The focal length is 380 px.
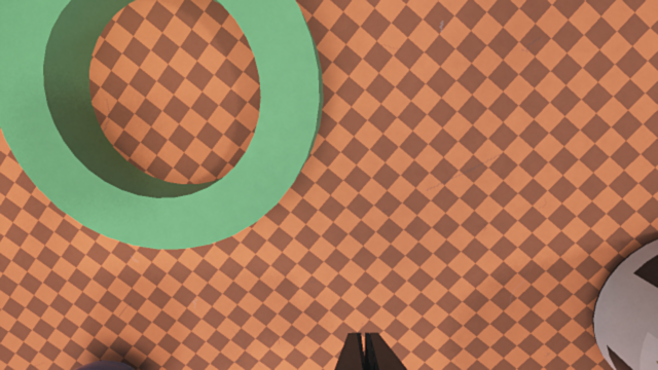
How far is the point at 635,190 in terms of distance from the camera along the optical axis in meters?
0.154

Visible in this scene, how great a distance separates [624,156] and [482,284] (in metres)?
0.076

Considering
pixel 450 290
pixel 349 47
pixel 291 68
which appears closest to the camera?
pixel 291 68

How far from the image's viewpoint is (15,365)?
186mm

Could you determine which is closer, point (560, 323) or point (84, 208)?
point (84, 208)

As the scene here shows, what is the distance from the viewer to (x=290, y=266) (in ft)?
0.552

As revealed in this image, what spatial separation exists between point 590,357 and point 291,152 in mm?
163

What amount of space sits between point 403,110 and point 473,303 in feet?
0.298

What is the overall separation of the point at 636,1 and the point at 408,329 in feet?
0.516

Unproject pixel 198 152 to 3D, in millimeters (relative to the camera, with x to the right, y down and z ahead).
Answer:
(-54, -14, 159)

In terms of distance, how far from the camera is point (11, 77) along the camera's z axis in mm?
131

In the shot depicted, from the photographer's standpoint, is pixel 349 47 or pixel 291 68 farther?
pixel 349 47

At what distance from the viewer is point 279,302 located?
172 mm

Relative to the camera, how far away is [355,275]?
0.550ft

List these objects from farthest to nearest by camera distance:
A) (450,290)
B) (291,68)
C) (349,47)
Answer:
(450,290), (349,47), (291,68)

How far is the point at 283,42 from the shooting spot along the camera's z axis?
0.410 feet

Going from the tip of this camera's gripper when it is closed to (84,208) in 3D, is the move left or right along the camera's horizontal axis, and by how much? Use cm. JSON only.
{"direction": "left", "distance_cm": 10.1}

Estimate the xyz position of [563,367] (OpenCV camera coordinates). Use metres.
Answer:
(0.107, 0.083, 0.173)

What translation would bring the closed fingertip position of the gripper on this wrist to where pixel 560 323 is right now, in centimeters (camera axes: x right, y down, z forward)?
(9.3, 1.0, 5.3)

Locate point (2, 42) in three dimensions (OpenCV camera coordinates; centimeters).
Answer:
(-11.1, -4.8, 12.9)

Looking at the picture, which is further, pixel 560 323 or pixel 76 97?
pixel 560 323

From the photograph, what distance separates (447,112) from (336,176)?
0.168 ft

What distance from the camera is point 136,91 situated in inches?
6.08

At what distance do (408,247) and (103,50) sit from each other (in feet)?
0.489

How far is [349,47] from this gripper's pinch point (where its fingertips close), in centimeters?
11.0

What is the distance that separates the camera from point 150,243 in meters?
0.143
